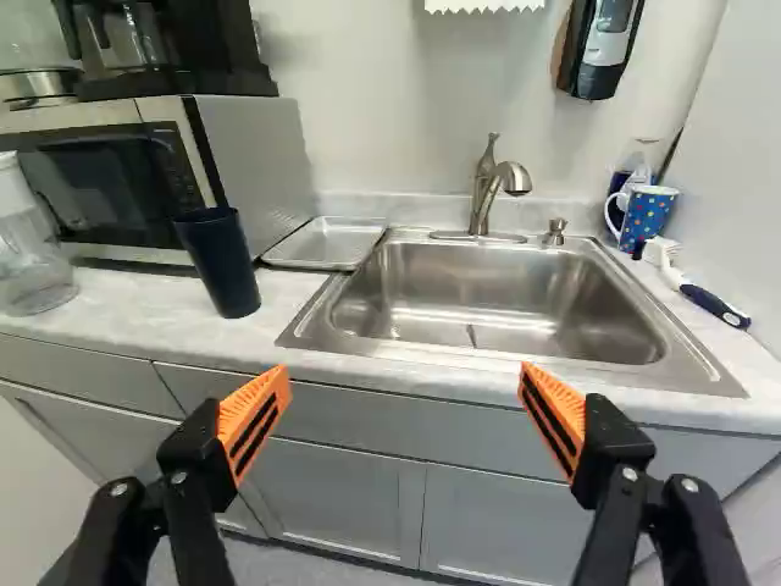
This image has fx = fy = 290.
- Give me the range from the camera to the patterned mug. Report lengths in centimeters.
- 63.2 cm
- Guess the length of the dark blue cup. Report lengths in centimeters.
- 18.1 cm
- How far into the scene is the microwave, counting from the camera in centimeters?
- 47.7 cm
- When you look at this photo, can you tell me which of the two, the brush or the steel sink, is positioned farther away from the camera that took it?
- the steel sink
